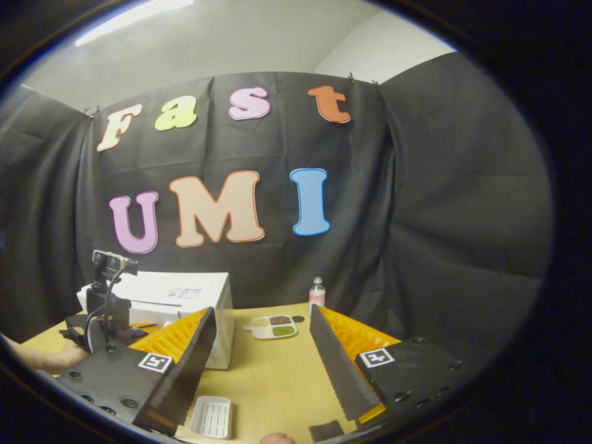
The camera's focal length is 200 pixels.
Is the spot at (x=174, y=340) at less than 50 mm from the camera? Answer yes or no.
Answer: no
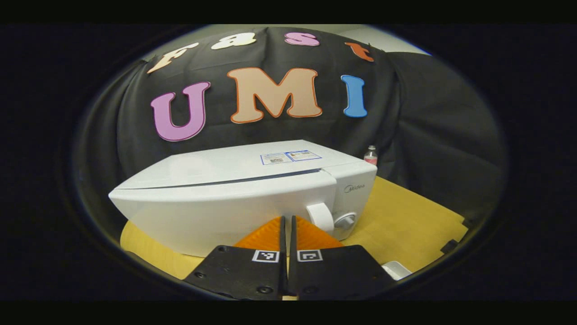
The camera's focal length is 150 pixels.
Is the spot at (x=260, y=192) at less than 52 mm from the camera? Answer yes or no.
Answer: no
